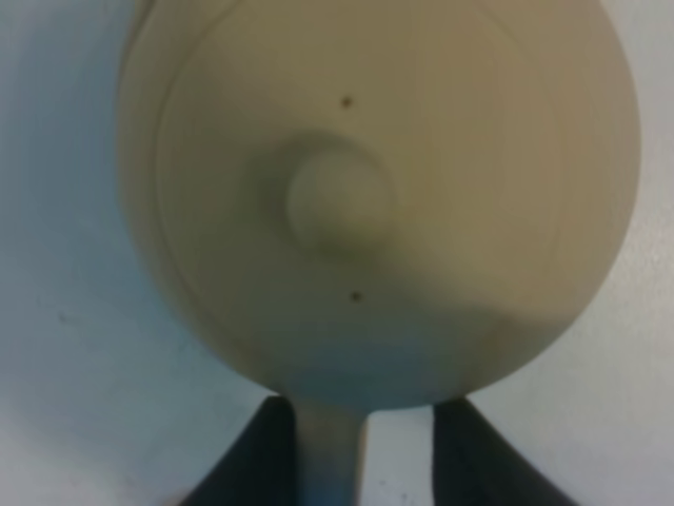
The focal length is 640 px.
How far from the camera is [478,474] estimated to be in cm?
8.9

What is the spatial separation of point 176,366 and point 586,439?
116 mm

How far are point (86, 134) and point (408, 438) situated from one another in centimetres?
11.8

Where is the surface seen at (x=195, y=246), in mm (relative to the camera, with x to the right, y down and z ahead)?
(-26, -2, 113)

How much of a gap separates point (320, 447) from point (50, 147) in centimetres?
10.4

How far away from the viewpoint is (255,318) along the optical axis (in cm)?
11.3

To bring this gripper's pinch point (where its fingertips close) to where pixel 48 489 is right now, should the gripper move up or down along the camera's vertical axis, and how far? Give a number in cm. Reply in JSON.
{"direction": "down", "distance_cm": 3.9}

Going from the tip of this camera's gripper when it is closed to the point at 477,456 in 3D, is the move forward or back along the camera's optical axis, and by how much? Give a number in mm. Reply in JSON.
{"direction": "back", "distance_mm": 30}

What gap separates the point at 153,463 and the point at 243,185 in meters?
0.11

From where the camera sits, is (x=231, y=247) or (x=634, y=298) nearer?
(x=231, y=247)

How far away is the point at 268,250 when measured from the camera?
4.34 inches

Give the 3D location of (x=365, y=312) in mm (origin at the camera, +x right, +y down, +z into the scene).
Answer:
(4, 10, 111)

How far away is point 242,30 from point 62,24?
0.07 m

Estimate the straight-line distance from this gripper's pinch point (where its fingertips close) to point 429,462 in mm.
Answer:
69

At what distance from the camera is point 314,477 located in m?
0.11

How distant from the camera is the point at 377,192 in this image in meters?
0.10

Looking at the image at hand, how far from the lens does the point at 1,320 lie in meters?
0.18

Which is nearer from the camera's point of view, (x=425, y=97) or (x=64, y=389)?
(x=425, y=97)

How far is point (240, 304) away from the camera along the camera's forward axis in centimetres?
11.3

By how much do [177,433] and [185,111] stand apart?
108 mm

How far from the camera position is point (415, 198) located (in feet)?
0.35

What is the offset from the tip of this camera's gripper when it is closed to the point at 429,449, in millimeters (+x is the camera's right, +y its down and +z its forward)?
(21, 24, 58)

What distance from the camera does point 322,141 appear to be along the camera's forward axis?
105 millimetres

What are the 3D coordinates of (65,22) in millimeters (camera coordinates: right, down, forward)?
(-66, -56, 153)

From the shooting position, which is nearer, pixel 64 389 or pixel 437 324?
pixel 437 324
